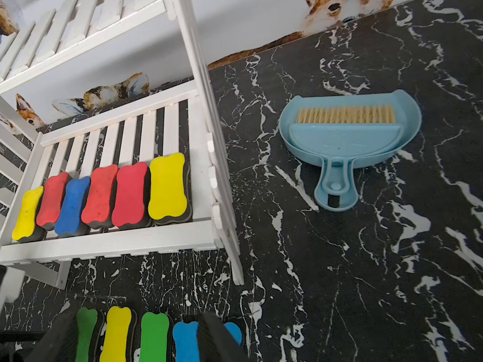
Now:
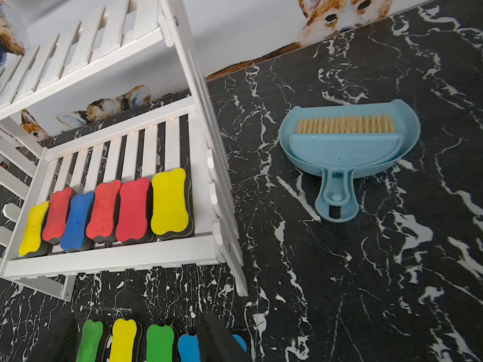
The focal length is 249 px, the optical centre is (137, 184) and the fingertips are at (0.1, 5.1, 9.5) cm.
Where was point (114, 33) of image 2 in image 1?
[113, 5]
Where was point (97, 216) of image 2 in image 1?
[93, 201]
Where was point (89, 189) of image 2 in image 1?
[85, 175]
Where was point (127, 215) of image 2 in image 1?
[124, 199]
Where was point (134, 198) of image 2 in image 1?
[131, 182]
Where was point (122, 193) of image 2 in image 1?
[119, 177]
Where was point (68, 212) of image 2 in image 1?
[63, 196]
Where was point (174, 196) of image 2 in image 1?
[172, 181]
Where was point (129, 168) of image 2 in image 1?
[126, 153]
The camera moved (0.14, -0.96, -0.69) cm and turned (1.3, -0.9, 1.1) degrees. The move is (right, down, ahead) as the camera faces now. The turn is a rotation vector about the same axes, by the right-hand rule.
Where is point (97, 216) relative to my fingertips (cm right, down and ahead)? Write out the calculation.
Same point in image 1: (93, 201)
Lens distortion: small
Without the rotation = (93, 201) rotated by (-1.3, 0.9, -1.1) degrees = (97, 207)
Shift in y = 207 − 216 = -9 px, too small to triangulate
Depth by eye ≈ 28.7 cm
Right of the camera ≈ -4.6 cm
Down from the camera ≈ 3.5 cm
From the fingertips = (right, down, depth) − fingertips = (-4.6, 3.5, 28.7) − (0.1, 5.1, 9.5) = (-4.7, -1.6, 19.2) cm
Would closing now pinch that exact spot? no
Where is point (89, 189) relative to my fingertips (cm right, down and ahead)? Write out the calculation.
Same point in image 1: (85, 175)
Lens distortion: small
Without the rotation = (85, 175) rotated by (-1.3, 0.9, -1.1) degrees = (89, 182)
Shift in y = 182 − 189 = -7 px, too small to triangulate
Depth by eye ≈ 35.0 cm
Right of the camera = (x − centre x) × depth ÷ focal length = (89 − 137) × 35.0 ÷ 249 = -6.7 cm
Down from the camera = (y − centre y) × depth ÷ focal length = (189 − 184) × 35.0 ÷ 249 = 0.7 cm
From the fingertips = (right, down, depth) − fingertips = (-6.7, 0.7, 35.0) − (0.1, 5.1, 9.5) = (-6.8, -4.4, 25.5) cm
Would closing now pinch that exact spot? no
